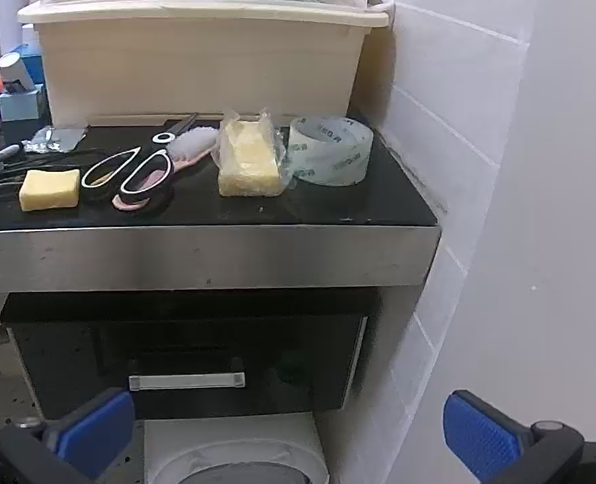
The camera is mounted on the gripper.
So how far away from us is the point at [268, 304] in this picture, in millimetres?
I'd say 592 mm.
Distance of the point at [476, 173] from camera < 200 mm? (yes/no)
No
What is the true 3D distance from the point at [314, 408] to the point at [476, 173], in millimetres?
Roughly 423 mm in a straight line.
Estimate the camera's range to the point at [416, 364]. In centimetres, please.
Estimated at 50.7 cm.
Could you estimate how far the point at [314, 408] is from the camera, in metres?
About 0.675 m from the camera.
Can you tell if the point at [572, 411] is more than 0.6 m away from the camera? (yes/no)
No
